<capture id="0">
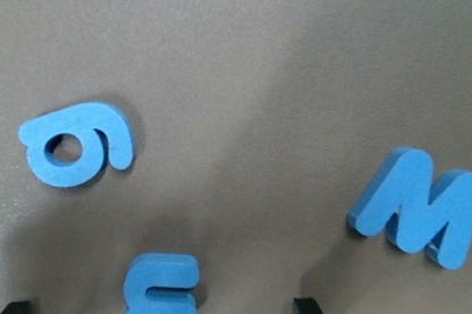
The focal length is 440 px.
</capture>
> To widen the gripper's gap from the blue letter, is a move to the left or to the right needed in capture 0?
left
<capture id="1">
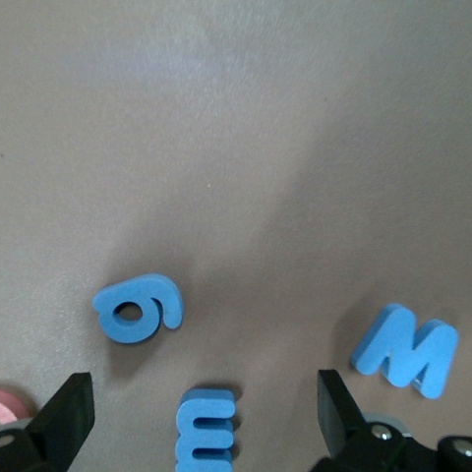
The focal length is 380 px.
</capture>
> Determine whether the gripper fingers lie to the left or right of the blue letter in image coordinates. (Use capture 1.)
left
